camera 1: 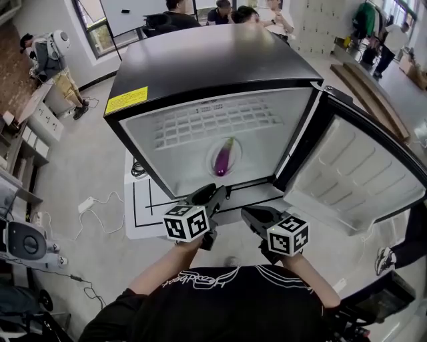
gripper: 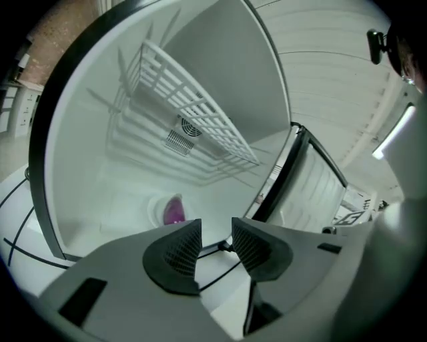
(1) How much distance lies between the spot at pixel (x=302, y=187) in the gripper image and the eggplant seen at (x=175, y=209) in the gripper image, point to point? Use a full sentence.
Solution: distance from the spot at pixel (x=302, y=187) in the gripper image to the eggplant seen at (x=175, y=209) in the gripper image is roughly 36.2 cm
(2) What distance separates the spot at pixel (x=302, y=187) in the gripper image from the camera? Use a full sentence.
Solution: The spot at pixel (x=302, y=187) in the gripper image lies at roughly 25.5 cm from the camera.
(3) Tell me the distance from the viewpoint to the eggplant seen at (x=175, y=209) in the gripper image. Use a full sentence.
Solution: The eggplant seen at (x=175, y=209) in the gripper image appears at a camera distance of 19.1 cm.
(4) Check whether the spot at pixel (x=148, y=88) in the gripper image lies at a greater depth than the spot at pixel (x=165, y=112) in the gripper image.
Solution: no
